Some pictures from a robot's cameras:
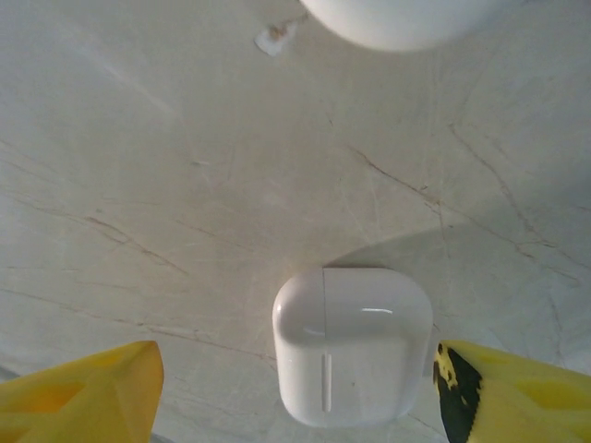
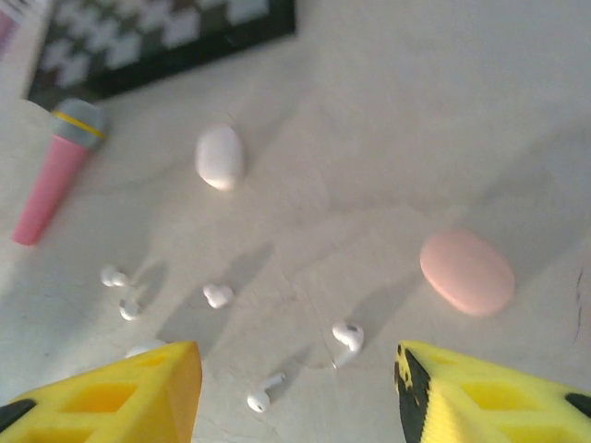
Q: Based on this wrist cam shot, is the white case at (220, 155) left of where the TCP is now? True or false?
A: true
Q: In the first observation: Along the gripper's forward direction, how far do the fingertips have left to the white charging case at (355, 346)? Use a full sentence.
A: The gripper's remaining advance to be level with the white charging case at (355, 346) is 0.009 m.
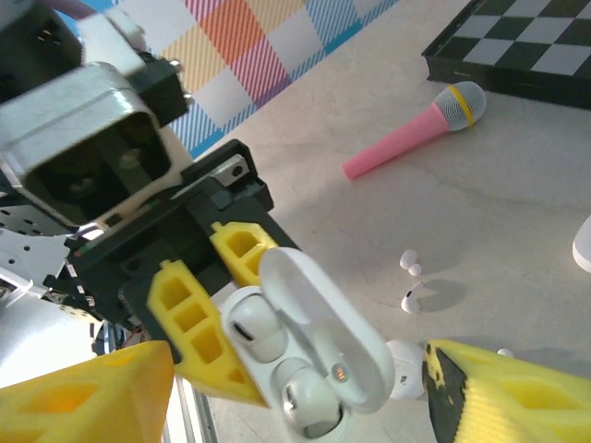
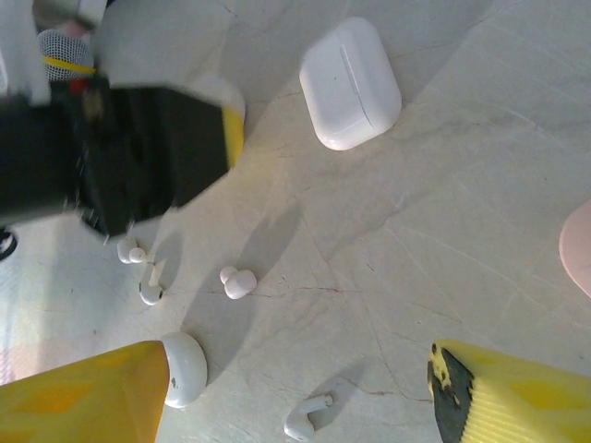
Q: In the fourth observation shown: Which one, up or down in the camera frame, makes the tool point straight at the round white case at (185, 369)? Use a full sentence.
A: For the jaws to point directly at the round white case at (185, 369), the camera frame direction is down.
